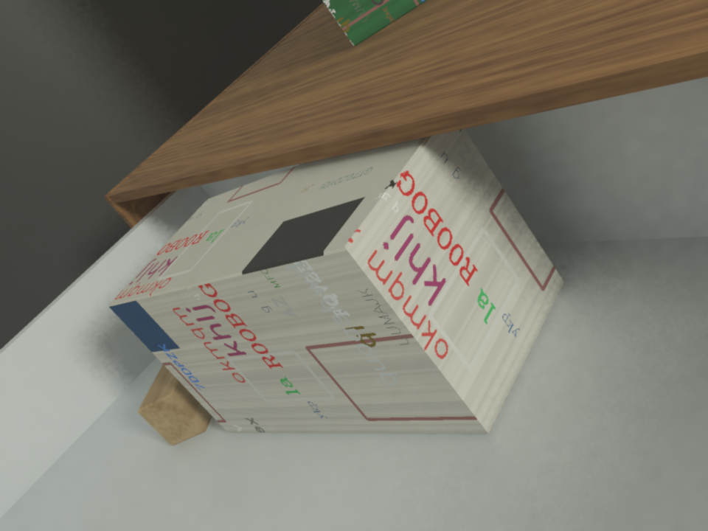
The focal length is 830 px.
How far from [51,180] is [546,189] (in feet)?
1.547

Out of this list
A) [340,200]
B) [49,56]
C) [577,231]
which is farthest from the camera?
[49,56]

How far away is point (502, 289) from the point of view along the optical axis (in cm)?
24.7

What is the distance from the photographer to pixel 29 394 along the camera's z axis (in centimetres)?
41.2

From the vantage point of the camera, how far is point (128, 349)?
440 mm

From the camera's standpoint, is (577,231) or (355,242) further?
(577,231)

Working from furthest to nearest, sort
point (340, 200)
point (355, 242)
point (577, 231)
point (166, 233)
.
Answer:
point (166, 233) > point (577, 231) > point (340, 200) > point (355, 242)

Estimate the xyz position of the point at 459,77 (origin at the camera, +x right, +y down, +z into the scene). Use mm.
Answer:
(29, -52, 232)

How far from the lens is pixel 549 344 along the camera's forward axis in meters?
0.250

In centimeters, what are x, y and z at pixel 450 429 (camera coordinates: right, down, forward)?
(2.8, 4.8, 24.2)

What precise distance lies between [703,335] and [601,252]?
0.062m

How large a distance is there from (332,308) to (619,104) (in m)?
0.097

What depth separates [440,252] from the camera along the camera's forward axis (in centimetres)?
23.0

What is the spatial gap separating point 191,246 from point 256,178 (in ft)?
0.399

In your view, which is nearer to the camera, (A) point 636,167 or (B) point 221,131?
(A) point 636,167

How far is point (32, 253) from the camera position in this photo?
64.9cm

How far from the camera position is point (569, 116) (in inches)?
9.63

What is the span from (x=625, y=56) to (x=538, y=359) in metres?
0.102

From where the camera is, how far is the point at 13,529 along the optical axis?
384mm

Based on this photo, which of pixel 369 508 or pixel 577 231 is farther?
pixel 577 231

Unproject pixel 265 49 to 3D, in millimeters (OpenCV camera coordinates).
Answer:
(-70, -171, 661)

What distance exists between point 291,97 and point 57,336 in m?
0.176

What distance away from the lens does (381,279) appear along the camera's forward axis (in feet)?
0.700
